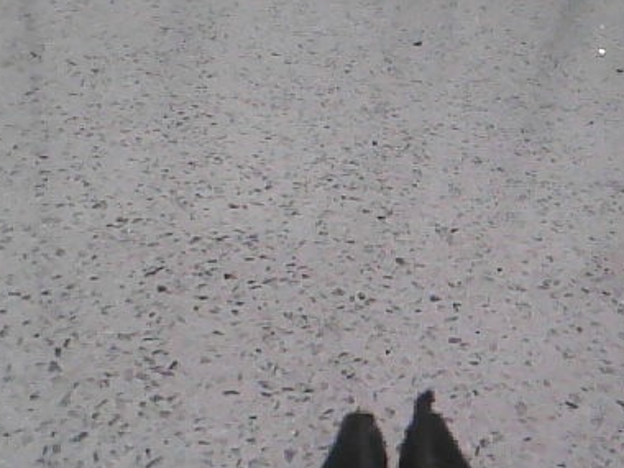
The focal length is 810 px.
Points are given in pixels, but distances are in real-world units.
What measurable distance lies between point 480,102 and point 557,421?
17.4 centimetres

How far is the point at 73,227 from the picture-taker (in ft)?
0.76

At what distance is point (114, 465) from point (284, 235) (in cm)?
9.0

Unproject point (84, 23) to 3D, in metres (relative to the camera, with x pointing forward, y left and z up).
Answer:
(0.351, 0.093, 0.087)

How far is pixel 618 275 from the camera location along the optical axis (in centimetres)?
23.6

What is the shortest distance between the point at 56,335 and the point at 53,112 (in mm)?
114

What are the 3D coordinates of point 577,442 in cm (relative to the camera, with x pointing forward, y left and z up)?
(18.0, -6.1, -4.8)

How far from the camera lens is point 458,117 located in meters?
0.32

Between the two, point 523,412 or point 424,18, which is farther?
point 424,18

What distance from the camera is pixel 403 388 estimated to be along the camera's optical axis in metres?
0.19

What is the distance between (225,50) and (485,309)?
0.18m

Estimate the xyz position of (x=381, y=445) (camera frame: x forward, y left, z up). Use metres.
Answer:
(0.102, -0.009, -0.027)

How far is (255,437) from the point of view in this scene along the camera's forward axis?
0.574 feet

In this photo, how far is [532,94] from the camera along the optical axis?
0.34 meters

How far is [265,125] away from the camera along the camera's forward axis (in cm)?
29.3

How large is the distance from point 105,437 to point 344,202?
11.1 cm

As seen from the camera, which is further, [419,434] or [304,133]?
[304,133]

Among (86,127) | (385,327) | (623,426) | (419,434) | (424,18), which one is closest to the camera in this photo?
(419,434)

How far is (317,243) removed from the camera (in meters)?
0.23

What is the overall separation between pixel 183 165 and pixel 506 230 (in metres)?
0.10

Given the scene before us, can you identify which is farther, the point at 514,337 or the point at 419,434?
the point at 514,337

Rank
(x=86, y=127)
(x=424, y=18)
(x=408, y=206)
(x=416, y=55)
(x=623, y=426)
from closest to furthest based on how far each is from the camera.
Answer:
(x=623, y=426) → (x=408, y=206) → (x=86, y=127) → (x=416, y=55) → (x=424, y=18)

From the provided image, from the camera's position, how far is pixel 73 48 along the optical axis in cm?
33.0
